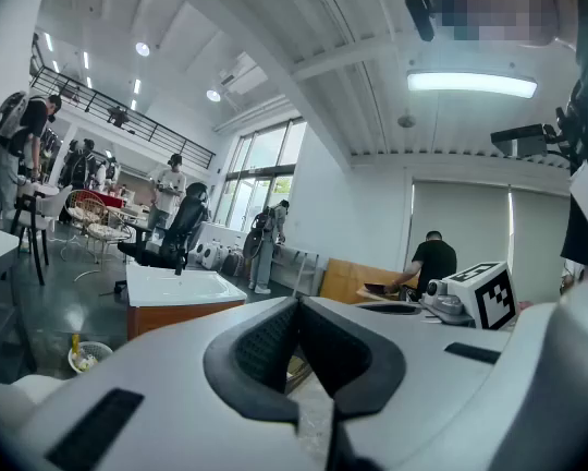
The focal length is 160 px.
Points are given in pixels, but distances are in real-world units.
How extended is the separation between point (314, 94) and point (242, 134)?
238.02 inches

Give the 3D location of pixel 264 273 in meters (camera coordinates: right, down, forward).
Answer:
(-0.455, 0.577, 2.485)

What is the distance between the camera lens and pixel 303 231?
3.419m

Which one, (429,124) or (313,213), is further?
(313,213)

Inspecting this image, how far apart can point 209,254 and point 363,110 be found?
353.4 cm

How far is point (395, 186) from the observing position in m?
2.563

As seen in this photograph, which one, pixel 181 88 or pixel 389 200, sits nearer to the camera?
pixel 389 200

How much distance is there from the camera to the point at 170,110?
15.494ft

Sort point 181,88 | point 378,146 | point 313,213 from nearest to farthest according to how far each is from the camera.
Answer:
1. point 378,146
2. point 313,213
3. point 181,88

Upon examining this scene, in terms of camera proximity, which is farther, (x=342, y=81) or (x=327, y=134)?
(x=327, y=134)

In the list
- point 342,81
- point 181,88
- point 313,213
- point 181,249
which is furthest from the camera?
point 181,88

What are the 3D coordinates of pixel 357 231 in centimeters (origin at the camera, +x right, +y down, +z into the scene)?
(113.9, -5.5, 283.2)

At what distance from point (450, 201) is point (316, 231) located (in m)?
2.552

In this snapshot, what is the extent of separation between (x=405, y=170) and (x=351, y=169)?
1049 millimetres

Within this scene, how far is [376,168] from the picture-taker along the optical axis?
2.774 metres

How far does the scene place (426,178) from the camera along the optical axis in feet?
7.520

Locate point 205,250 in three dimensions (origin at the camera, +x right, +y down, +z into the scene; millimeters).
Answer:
(-1766, 319, 3086)

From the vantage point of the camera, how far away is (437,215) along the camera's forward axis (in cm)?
225.2

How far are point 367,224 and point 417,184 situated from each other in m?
1.210

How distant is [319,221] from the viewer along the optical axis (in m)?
3.257

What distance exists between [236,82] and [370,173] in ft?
18.395

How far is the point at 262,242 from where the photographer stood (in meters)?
2.398

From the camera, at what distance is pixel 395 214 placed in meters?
2.525
